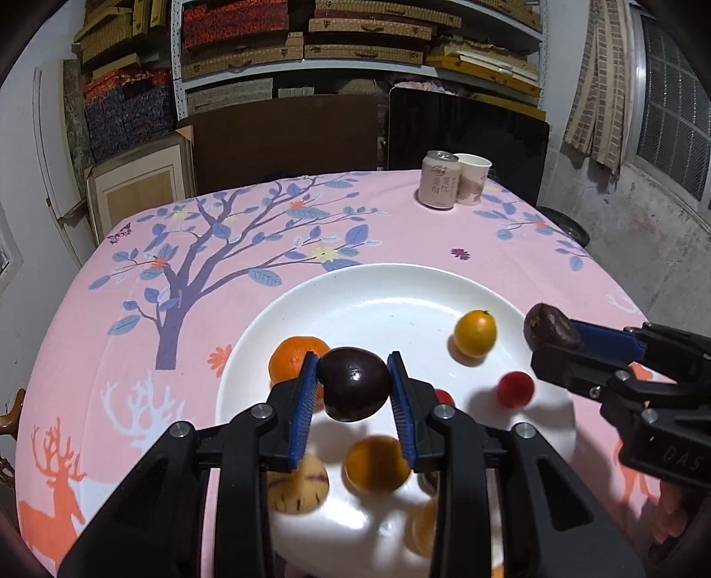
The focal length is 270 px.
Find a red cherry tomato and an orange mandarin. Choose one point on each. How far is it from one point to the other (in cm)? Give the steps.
Red cherry tomato: pixel (514, 388), depth ≈ 16.4 cm
Orange mandarin: pixel (295, 358), depth ≈ 16.3 cm
Gap across the image ≈ 15.5 cm
Depth gap = 16.4 - 16.3 = 0.1 cm
Distance = sqrt(gap across the image^2 + depth gap^2) = sqrt(15.5^2 + 0.1^2) = 15.5 cm
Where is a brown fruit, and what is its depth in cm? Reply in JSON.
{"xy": [549, 331], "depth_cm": 10.6}
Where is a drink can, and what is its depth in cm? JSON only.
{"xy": [437, 179], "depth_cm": 39.6}
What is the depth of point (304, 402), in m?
0.088
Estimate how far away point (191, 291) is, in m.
0.271
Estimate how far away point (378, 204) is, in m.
0.429
